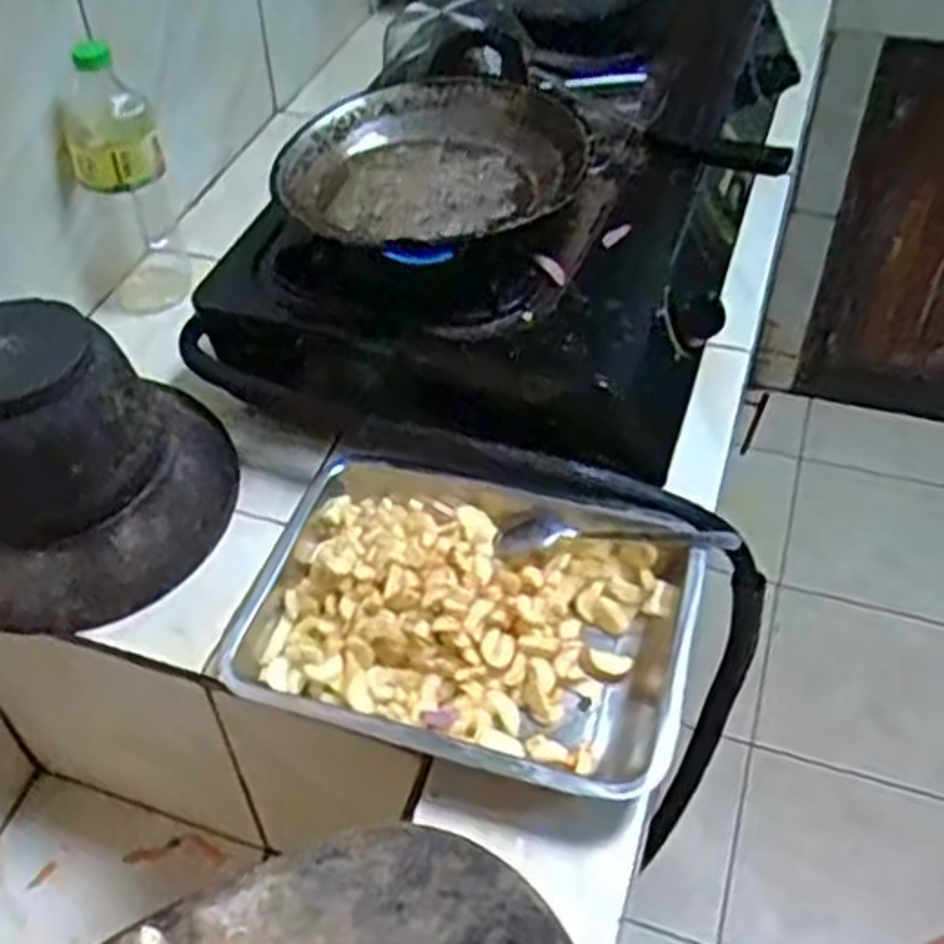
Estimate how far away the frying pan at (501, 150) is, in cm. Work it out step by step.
Endpoints: (286, 212), (790, 150)
Physical size ~ 38.9 cm
Size in pixels = sqrt((790 - 286)**2 + (212 - 150)**2) = 508 px
Focal length ~ 1030 px
Distance = focal length * physical size / size in pixels = 1030 * 38.9 / 508 = 78.9 cm
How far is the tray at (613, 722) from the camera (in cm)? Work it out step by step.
Endpoints: (236, 607), (684, 700)
Physical size ~ 30.1 cm
Size in pixels = sqrt((684 - 236)**2 + (700 - 607)**2) = 458 px
Distance = focal length * physical size / size in pixels = 1030 * 30.1 / 458 = 67.7 cm
